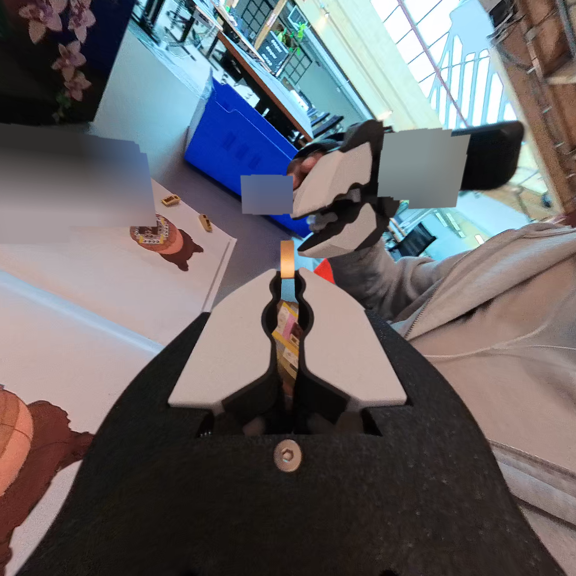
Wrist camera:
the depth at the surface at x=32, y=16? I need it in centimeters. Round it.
16 cm
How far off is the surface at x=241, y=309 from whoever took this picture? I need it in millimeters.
97 mm
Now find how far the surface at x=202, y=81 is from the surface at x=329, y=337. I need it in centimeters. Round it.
472 cm
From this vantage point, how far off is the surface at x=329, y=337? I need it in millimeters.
83 mm
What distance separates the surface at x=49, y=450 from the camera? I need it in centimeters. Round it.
11 cm
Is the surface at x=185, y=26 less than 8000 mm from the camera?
yes
